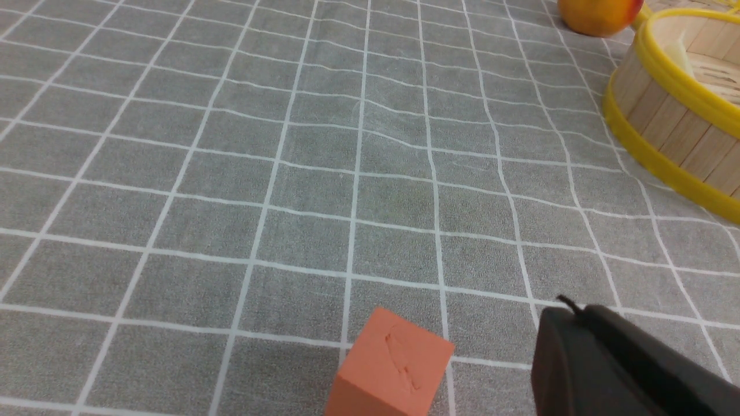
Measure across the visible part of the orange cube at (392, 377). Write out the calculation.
Real size ≈ 3.4 cm
Opposite edges: (345, 358), (434, 395)
Size in pixels = √((434 - 345)² + (395 - 358)²) = 96 px
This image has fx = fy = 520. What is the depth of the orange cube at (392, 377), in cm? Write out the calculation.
Distance from the camera = focal length × real size / size in pixels = 520 × 3.4 / 96 = 18.4 cm
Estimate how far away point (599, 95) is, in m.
0.455
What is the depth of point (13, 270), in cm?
22.1
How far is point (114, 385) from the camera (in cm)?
19.5
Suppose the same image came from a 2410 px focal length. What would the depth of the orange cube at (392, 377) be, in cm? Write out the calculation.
Distance from the camera = focal length × real size / size in pixels = 2410 × 3.4 / 96 = 85.4 cm
